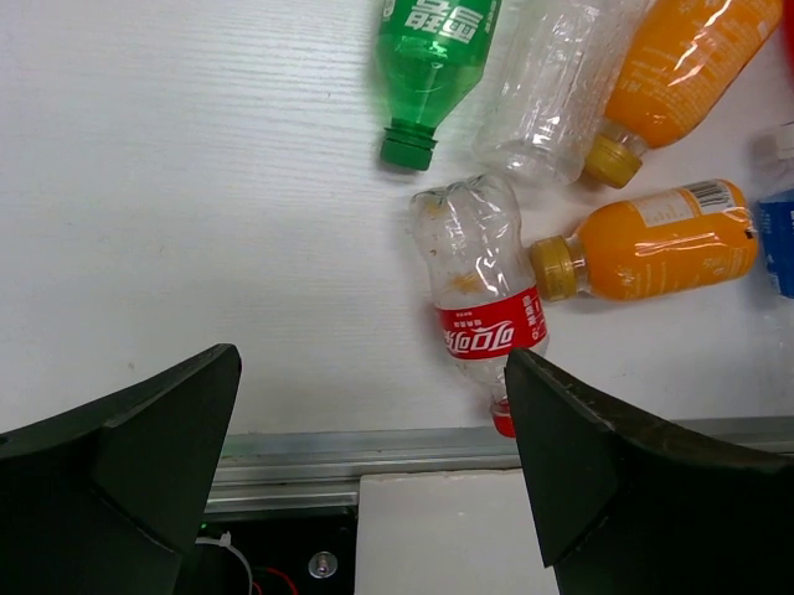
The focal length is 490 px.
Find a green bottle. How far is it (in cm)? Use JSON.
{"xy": [434, 42], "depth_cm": 23.9}
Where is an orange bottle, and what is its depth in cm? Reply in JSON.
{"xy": [682, 238], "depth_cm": 26.8}
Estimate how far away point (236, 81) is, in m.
0.273
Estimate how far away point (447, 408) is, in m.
0.330
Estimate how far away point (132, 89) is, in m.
0.265
